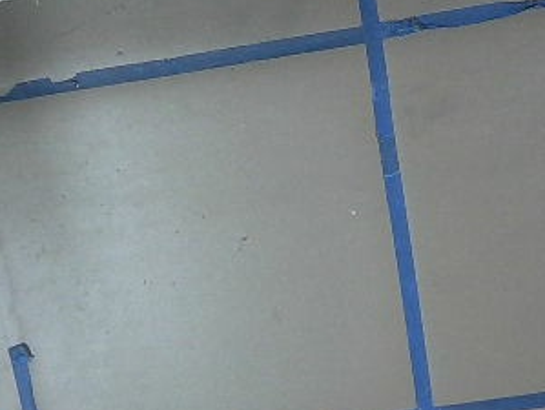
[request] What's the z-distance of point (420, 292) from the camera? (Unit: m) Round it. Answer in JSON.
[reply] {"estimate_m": 0.52}
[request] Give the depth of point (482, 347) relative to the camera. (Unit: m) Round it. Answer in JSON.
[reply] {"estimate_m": 0.52}
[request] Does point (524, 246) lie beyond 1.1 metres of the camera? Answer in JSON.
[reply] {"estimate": false}
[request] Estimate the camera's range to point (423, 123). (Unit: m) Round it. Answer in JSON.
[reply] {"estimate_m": 0.49}
